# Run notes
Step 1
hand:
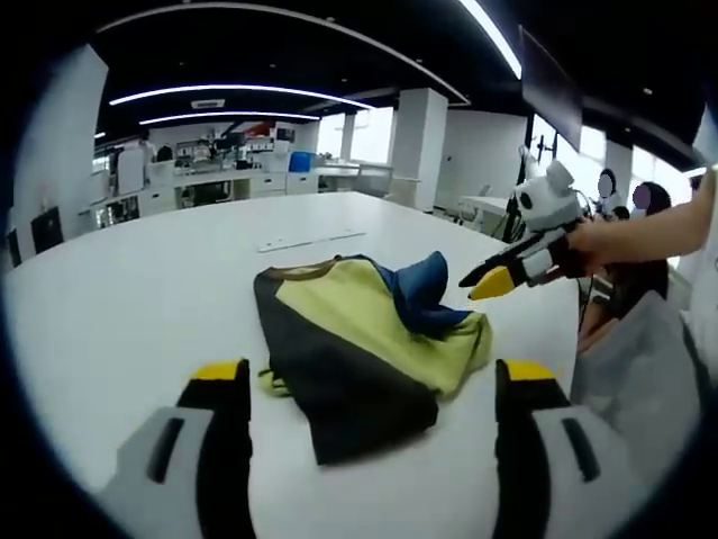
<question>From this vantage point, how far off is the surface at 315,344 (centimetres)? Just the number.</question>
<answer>23.1</answer>
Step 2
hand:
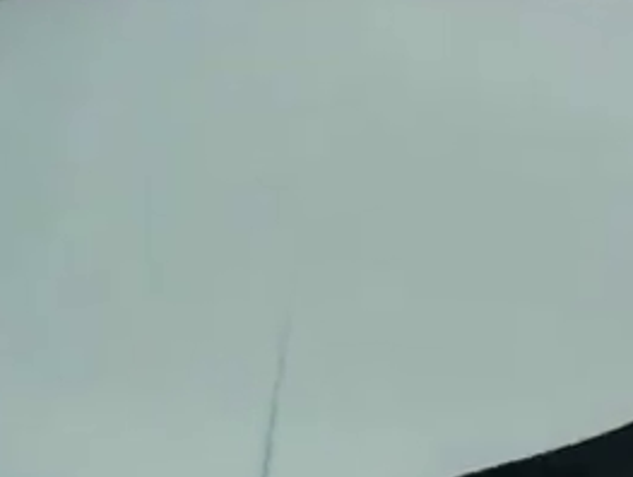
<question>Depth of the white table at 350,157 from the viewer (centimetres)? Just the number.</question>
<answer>25.8</answer>
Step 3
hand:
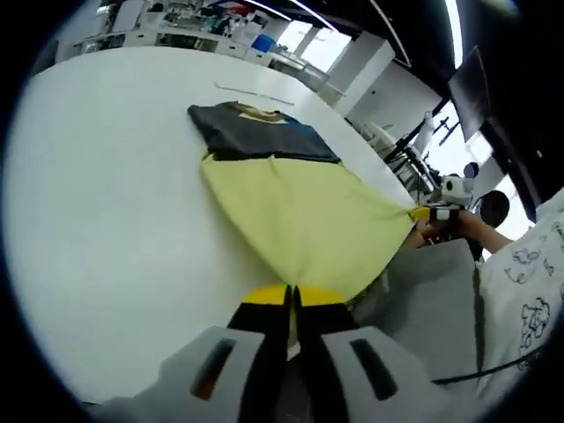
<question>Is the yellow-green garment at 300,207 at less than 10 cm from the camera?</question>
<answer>No.</answer>
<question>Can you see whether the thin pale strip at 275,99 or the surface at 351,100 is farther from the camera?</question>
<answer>surface at 351,100</answer>
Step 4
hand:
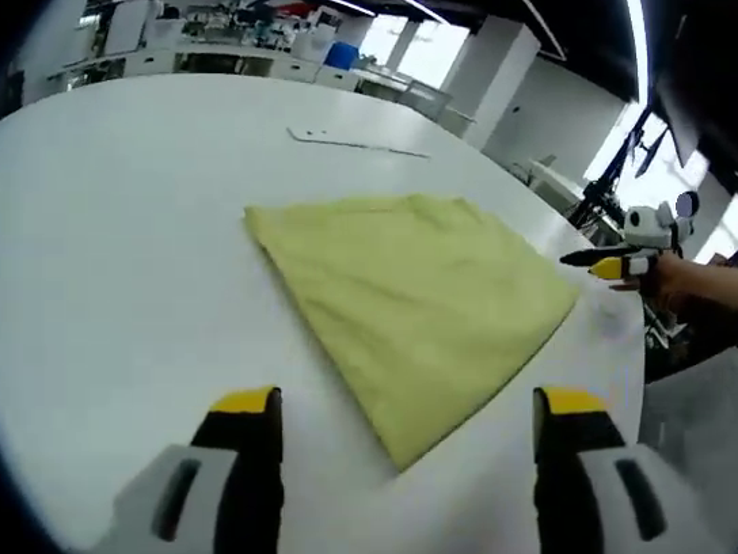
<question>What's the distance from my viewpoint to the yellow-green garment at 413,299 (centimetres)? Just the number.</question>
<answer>21.2</answer>
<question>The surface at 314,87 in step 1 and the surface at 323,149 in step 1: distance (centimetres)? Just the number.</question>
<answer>247.8</answer>
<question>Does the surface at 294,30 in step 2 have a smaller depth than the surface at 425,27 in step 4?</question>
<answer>Yes.</answer>
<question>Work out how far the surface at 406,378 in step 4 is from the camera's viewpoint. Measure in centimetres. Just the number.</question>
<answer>16.0</answer>
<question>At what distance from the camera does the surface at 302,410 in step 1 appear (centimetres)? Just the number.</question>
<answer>17.4</answer>
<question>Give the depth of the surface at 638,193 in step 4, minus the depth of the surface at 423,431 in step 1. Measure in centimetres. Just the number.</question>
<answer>251.0</answer>
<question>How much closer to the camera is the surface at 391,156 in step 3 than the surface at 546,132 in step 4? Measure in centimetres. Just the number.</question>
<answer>288.6</answer>
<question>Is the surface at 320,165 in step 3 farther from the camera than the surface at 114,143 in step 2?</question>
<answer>Yes.</answer>
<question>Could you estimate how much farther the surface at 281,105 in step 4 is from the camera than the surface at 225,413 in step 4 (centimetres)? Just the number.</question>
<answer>41.9</answer>
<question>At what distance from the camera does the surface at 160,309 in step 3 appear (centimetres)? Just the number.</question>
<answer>10.7</answer>
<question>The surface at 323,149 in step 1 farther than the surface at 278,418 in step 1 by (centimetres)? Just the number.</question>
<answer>656.1</answer>
